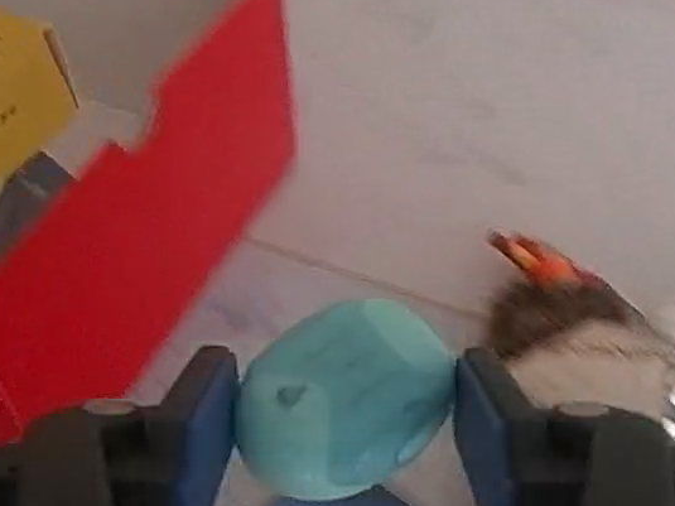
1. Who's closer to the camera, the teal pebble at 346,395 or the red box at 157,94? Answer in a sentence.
In this photo, of the teal pebble at 346,395 and the red box at 157,94, the one closer to the camera is the teal pebble.
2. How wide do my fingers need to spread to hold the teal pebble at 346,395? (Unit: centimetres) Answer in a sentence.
Width-wise, the teal pebble at 346,395 comes in at 3.4 centimetres.
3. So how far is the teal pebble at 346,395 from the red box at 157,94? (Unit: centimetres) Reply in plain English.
Straight-line distance, the teal pebble at 346,395 to the red box at 157,94: 22.0 centimetres.
